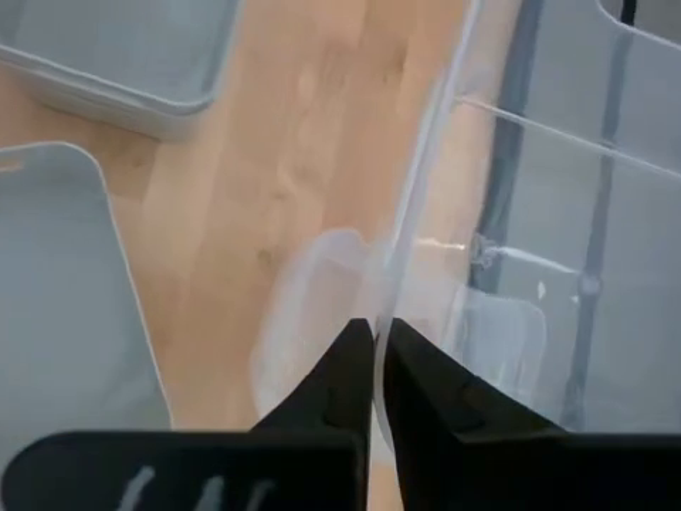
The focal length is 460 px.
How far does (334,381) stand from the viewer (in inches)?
2.83

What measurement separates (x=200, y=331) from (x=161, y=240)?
0.074 m

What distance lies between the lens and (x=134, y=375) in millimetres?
324

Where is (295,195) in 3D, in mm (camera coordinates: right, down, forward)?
(-37, -50, 379)

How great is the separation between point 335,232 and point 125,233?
16.4 cm

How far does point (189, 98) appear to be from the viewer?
1.089 feet

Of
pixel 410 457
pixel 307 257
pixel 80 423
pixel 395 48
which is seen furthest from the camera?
pixel 395 48

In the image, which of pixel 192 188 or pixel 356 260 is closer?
pixel 192 188

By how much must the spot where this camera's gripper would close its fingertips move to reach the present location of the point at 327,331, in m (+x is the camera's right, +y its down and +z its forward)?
(-0.019, 0.043, 0.267)

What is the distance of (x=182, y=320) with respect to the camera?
0.339 metres

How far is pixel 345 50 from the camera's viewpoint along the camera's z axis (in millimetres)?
404

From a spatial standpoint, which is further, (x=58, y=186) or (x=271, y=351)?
(x=271, y=351)

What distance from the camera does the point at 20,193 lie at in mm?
302

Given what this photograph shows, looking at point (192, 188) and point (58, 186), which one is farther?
point (192, 188)

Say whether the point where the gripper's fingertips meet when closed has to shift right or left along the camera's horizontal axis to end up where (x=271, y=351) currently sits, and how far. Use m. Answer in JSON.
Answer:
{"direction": "left", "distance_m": 0.062}

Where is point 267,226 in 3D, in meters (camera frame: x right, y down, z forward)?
(-0.059, -0.023, 0.368)

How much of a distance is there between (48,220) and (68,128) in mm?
67

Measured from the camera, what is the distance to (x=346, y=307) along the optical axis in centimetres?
38.3

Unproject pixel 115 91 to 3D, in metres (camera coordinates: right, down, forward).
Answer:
(-0.122, -0.089, 0.244)

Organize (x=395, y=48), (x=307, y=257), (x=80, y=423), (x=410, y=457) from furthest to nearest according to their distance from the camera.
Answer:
(x=395, y=48), (x=307, y=257), (x=80, y=423), (x=410, y=457)

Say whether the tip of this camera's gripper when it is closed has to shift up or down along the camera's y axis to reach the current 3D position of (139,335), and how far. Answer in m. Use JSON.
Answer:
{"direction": "down", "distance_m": 0.039}

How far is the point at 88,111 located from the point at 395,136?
24.8cm

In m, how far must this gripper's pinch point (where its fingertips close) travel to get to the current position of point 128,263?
0.271

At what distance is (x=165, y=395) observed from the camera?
1.078 ft

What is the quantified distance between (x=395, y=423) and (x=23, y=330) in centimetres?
30.9

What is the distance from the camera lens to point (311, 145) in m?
0.386

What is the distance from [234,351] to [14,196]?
18.7 cm
